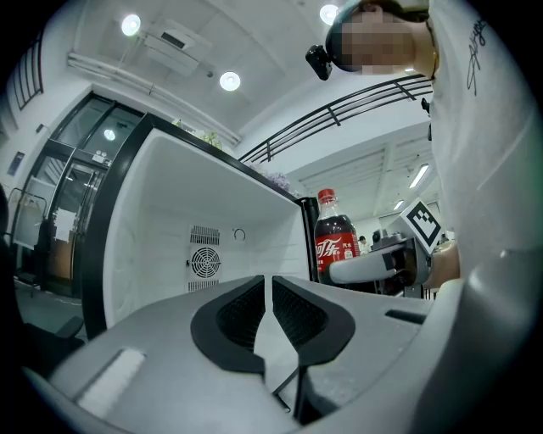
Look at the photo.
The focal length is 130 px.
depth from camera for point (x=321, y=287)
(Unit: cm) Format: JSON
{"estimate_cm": 7.8}
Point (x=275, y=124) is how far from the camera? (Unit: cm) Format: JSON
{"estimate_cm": 261.2}
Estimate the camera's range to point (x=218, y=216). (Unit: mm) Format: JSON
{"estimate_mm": 387}
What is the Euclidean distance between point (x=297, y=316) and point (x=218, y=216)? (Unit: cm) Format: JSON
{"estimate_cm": 37.1}
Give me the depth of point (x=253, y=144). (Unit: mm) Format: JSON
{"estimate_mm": 2972}
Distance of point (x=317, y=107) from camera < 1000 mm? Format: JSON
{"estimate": false}
